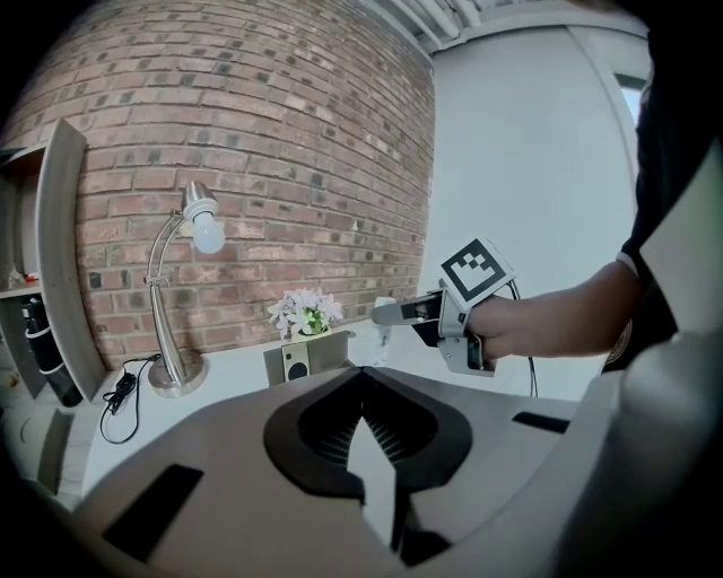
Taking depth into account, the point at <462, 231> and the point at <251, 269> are 97.3 centimetres apart.
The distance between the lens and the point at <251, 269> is 42.6 centimetres.
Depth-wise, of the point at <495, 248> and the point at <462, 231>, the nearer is the point at <495, 248>.
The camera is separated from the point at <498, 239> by 70.1 centimetres.
